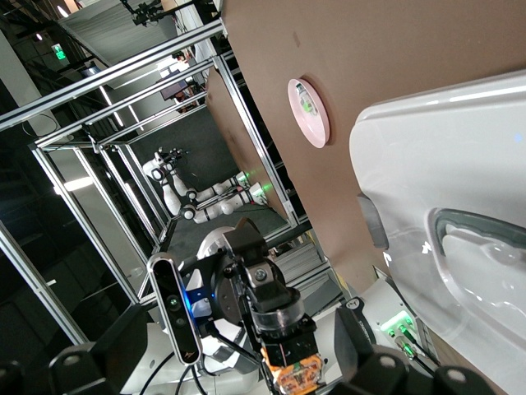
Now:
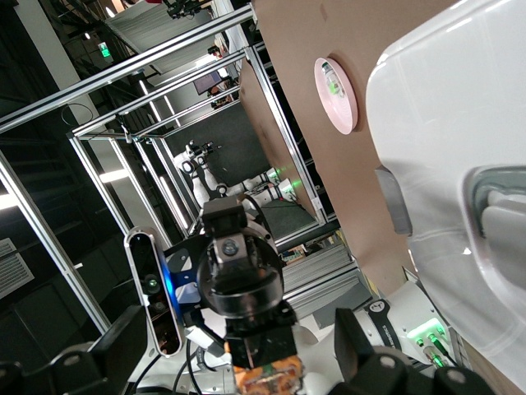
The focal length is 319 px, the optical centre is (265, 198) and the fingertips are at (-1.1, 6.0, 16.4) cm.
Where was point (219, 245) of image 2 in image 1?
[251, 273]
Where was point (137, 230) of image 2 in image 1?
[157, 257]
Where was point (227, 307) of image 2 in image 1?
[266, 322]
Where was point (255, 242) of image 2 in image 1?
[274, 267]
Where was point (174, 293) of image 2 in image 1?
[191, 309]
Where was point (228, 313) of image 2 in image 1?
[265, 326]
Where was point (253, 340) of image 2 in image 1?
[286, 344]
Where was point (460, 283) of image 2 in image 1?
[426, 286]
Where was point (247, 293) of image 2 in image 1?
[281, 310]
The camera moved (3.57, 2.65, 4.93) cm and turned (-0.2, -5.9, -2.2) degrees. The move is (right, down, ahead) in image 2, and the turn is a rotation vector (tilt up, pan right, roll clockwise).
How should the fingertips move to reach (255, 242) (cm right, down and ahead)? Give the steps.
In image 1: (274, 267)
Lens distortion: small
With the camera's turn undone = (274, 267) rotated by (0.2, 5.9, 2.2) degrees = (304, 267)
Parallax in x = 304 - 255 = 49 px
Pixels from centre = 304 - 265 = 39 px
Depth = (focal length * move right - pixels from centre * move ahead) / parallax = (319 * 3.57 - 39 * 4.93) / 49 = (1138.83 - 192.27) / 49 = 946.56 / 49 = 19.3 cm
Right of the camera = (x - centre x) * depth / focal length = (255 - 265) * 19.3 / 319 = -0.6 cm
Down from the camera = (y - centre y) * depth / focal length = (242 - 198) * 19.3 / 319 = 2.7 cm
Offset = (right, down, depth) - fingertips = (-0.6, 2.7, 19.3) - (-1.1, 6.0, 16.4) = (0.5, -3.3, 2.9) cm
Between the fingers? no
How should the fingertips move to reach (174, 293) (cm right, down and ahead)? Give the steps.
In image 1: (191, 309)
Lens distortion: small
With the camera's turn undone = (191, 309) rotated by (0.2, 5.9, 2.2) degrees = (221, 303)
Parallax in x = 221 - 174 = 47 px
Pixels from centre = 221 - 265 = -44 px
Depth = (focal length * move right - pixels from centre * move ahead) / parallax = (319 * 3.57 - (-44) * 4.93) / 47 = (1138.83 - (-216.92)) / 47 = 1355.75 / 47 = 28.8 cm
Right of the camera = (x - centre x) * depth / focal length = (174 - 265) * 28.8 / 319 = -8.2 cm
Down from the camera = (y - centre y) * depth / focal length = (293 - 198) * 28.8 / 319 = 8.6 cm
Offset = (right, down, depth) - fingertips = (-8.2, 8.6, 28.8) - (-1.1, 6.0, 16.4) = (-7.1, 2.6, 12.4) cm
Between the fingers? no
